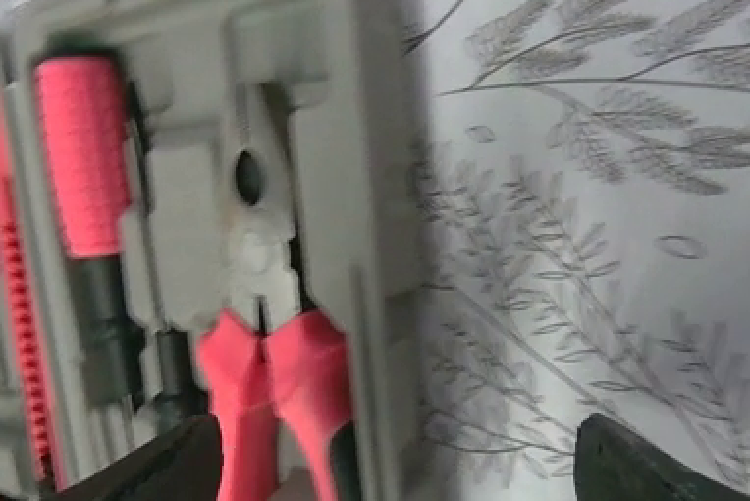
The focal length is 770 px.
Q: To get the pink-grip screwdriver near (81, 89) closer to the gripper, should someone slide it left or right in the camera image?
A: right
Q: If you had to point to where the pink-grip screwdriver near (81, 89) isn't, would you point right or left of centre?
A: right
